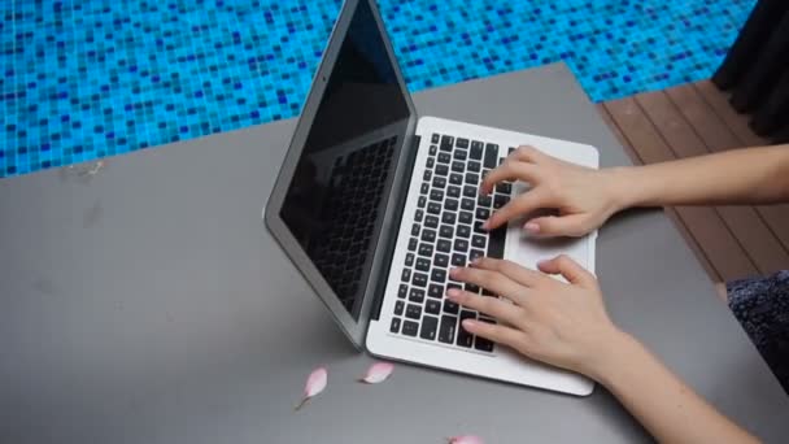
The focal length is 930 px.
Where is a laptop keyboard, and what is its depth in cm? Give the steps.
Position in the image: (449, 240)
Endpoints: (431, 339), (467, 139)
Apparent span = √((467 − 431)² + (339 − 139)²) = 203 px
Actual span ≈ 25.8 cm
Distance from the camera = focal length × actual span ÷ apparent span = 930 × 25.8 ÷ 203 = 118.2 cm
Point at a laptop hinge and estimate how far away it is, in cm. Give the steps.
Position in the image: (395, 233)
Endpoints: (374, 320), (418, 135)
Apparent span = √((418 − 374)² + (320 − 135)²) = 190 px
Actual span ≈ 23.0 cm
Distance from the camera = focal length × actual span ÷ apparent span = 930 × 23.0 ÷ 190 = 112.6 cm
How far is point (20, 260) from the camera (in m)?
1.170
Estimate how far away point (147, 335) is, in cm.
112.2
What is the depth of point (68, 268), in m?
1.166
